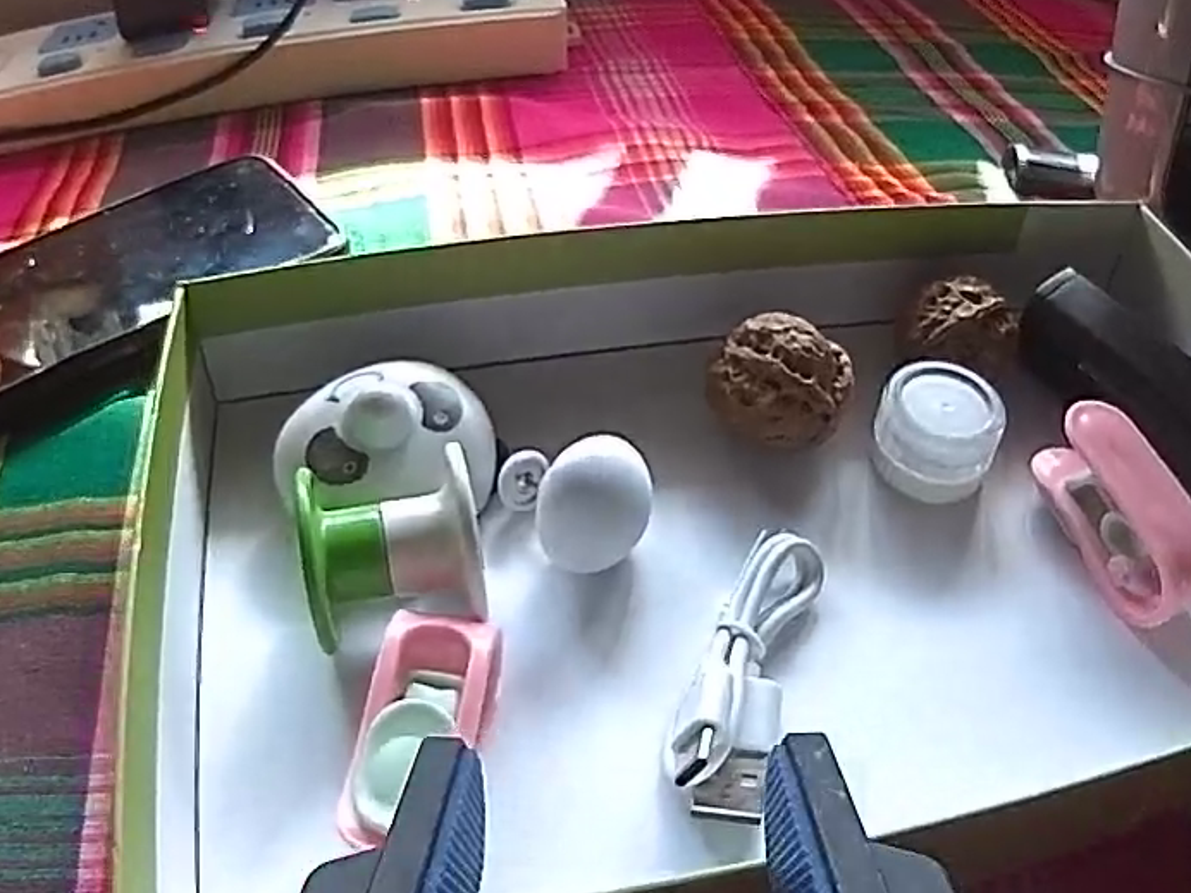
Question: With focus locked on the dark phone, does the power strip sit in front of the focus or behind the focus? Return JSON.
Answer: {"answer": "behind the focus"}

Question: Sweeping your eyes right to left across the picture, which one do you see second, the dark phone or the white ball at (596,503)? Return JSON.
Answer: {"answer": "the dark phone"}

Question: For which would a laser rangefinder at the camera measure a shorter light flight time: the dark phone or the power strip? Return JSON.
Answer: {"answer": "the dark phone"}

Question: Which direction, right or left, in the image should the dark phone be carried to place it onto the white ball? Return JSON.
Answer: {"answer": "right"}

